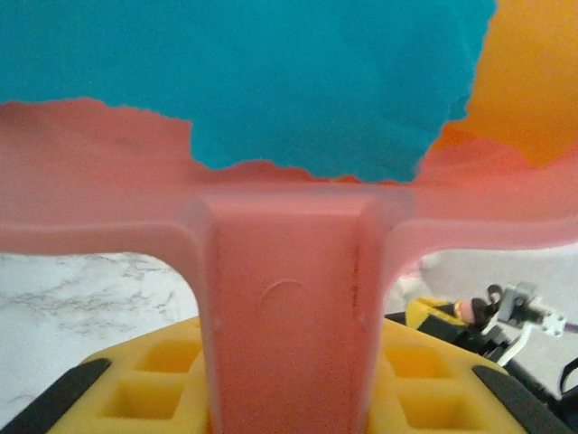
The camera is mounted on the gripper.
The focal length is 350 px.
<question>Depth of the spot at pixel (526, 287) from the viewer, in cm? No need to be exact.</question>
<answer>35 cm</answer>
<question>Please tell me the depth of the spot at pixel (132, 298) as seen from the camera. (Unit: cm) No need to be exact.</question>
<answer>38 cm</answer>
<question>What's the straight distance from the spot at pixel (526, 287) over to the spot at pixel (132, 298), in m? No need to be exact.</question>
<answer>0.41 m</answer>
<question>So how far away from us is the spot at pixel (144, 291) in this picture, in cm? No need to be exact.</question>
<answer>39 cm</answer>
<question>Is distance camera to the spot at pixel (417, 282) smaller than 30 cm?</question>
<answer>nope</answer>
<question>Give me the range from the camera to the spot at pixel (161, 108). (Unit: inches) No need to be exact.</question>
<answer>3 in</answer>
